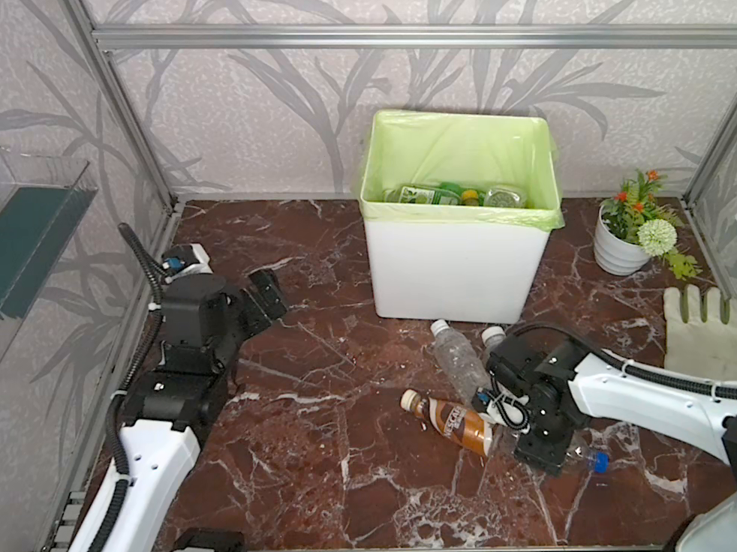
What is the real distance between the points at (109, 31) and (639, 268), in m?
1.07
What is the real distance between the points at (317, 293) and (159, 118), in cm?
48.1
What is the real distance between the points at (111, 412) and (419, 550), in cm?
48.4
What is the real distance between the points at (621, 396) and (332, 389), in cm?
52.0
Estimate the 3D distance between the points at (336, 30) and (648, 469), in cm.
89.6
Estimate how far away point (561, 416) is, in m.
0.69
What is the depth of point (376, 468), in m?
0.86
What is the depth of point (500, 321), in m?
1.02
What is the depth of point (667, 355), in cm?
98.5
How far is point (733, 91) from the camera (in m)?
1.09
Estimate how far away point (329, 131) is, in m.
1.15
